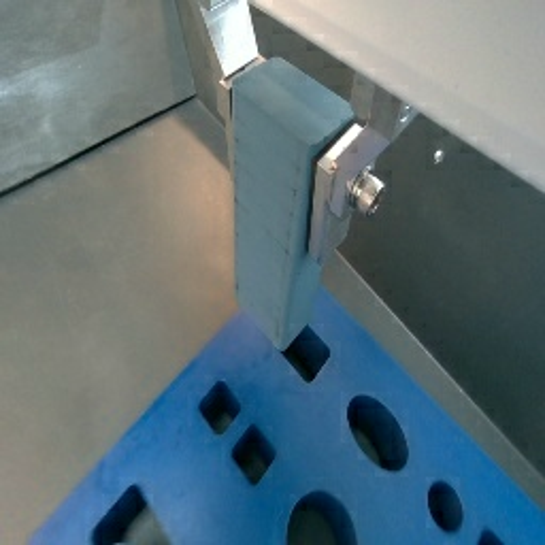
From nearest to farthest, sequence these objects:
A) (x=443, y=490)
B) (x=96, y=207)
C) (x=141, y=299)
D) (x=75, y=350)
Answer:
1. (x=443, y=490)
2. (x=75, y=350)
3. (x=141, y=299)
4. (x=96, y=207)

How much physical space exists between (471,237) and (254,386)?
192mm

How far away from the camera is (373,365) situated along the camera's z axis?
24.7cm

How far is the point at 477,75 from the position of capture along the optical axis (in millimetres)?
64

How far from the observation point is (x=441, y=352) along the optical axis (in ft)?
0.988

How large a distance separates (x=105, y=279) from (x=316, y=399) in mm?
219

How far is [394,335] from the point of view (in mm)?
315

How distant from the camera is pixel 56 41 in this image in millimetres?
377

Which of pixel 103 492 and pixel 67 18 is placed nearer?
pixel 103 492

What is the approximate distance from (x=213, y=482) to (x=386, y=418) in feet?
0.410

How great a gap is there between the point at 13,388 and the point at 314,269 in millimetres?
265

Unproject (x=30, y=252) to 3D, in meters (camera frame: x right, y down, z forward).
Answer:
(-0.235, -0.015, 0.329)

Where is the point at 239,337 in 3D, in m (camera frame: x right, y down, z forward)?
(-0.020, 0.037, 0.249)

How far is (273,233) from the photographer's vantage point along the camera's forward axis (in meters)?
0.134

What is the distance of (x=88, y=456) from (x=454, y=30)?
0.288m

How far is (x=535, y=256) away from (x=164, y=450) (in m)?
0.273

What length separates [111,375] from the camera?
0.913 ft

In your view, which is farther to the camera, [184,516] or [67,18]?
[67,18]

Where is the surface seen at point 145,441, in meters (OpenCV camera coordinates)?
(-0.077, 0.081, 0.211)

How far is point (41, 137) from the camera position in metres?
0.372

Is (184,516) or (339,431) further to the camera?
(339,431)

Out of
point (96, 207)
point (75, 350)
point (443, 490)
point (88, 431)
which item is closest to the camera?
point (443, 490)

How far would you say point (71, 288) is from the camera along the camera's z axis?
0.313 meters
